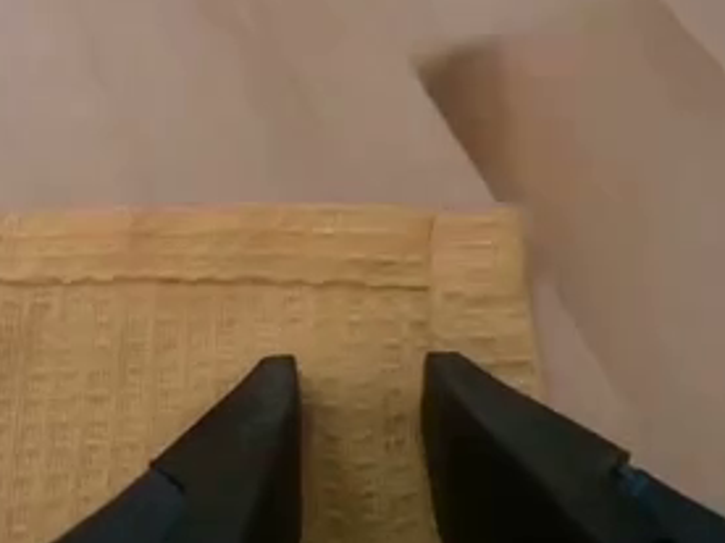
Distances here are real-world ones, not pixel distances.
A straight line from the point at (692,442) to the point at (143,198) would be 94 millimetres long.
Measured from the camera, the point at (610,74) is 166 millimetres away.
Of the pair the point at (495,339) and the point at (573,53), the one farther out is the point at (573,53).
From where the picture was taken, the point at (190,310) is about 131 millimetres away.
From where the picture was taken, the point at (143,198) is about 141 millimetres away.
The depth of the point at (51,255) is 134 millimetres.
